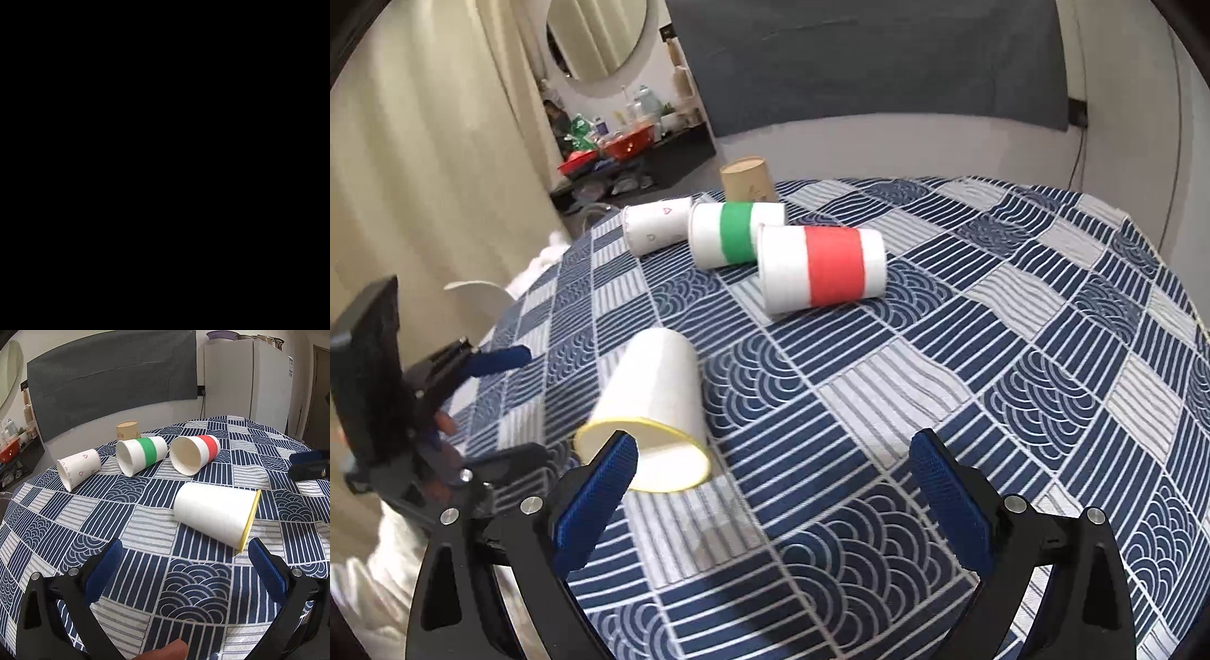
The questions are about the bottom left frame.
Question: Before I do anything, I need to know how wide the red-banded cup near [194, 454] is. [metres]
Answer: The red-banded cup near [194, 454]: about 0.067 metres.

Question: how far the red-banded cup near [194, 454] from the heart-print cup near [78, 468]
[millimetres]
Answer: Around 226 millimetres, point to point.

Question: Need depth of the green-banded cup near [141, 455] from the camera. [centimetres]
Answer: Approximately 26.8 centimetres.

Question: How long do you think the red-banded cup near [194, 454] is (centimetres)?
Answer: 9.6 centimetres or so.

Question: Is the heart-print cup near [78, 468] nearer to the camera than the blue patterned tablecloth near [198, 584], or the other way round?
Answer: The closer one is the blue patterned tablecloth.

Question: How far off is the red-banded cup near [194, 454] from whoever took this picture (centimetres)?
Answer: Around 27.1 centimetres.

